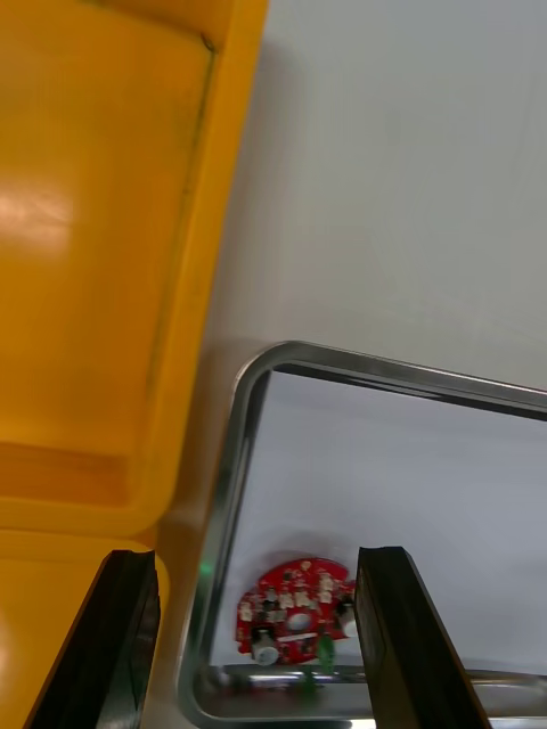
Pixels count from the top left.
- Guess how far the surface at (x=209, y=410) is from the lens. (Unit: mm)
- 296 mm.
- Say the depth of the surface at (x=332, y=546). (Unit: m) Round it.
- 0.32 m.
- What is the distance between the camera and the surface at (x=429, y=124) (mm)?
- 313 mm.
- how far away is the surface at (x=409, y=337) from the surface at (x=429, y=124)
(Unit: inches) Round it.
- 6 in.
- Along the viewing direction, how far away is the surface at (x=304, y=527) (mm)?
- 317 mm.
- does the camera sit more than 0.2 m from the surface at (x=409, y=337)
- Yep.
